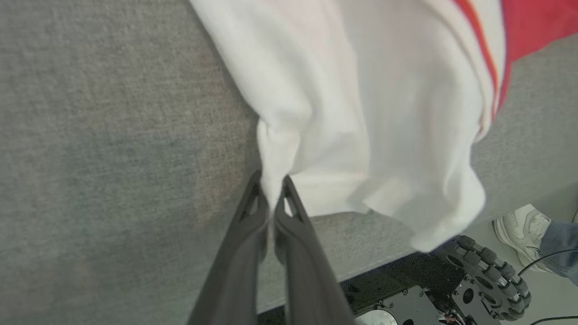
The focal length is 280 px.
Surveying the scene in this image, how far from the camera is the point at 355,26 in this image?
0.309 ft

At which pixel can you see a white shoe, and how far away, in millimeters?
(520, 228), 662 millimeters

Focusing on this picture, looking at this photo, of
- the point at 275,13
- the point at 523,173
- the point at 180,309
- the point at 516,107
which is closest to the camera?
the point at 275,13

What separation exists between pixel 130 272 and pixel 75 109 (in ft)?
0.186

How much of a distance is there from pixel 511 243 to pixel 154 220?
2.778 feet

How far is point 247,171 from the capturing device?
0.099 m

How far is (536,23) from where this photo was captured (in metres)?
0.140

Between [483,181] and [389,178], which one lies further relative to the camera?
[483,181]

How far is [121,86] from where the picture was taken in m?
0.077

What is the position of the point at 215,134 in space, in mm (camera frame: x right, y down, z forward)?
(-25, -10, 91)

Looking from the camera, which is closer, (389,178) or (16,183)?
(16,183)

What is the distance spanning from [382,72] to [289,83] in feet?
0.106

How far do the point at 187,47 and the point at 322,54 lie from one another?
0.043 meters

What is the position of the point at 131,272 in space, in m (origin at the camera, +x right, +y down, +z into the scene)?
(-0.055, 0.039, 0.090)

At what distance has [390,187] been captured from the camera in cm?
10.9

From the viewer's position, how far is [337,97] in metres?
0.095

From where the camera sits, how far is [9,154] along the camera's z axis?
67mm

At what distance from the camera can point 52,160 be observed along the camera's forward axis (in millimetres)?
72
